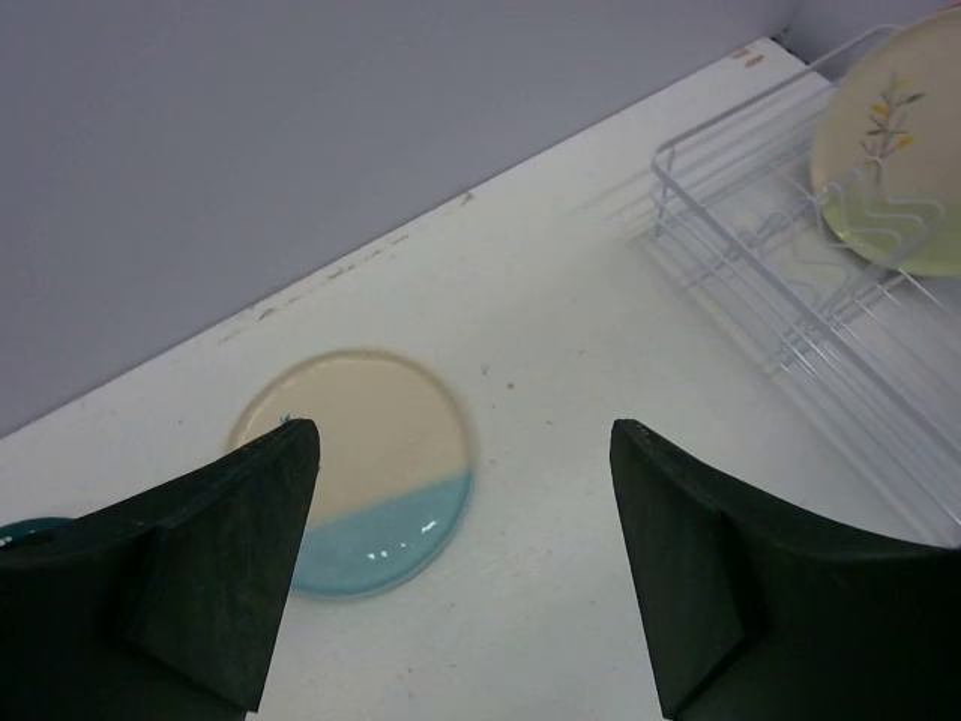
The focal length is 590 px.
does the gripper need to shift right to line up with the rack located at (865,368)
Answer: yes
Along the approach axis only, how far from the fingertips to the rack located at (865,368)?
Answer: 17.5 centimetres along the approach axis.
